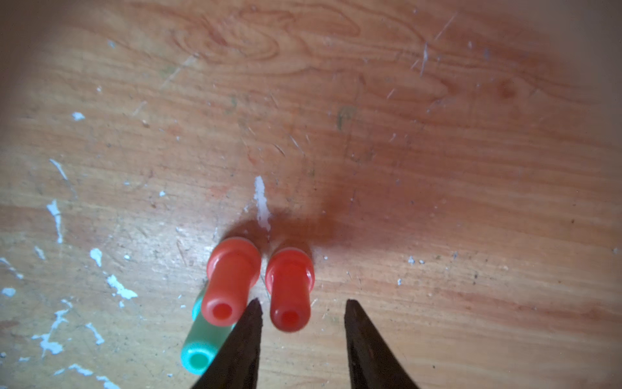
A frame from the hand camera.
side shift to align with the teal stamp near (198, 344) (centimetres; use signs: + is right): -4.5
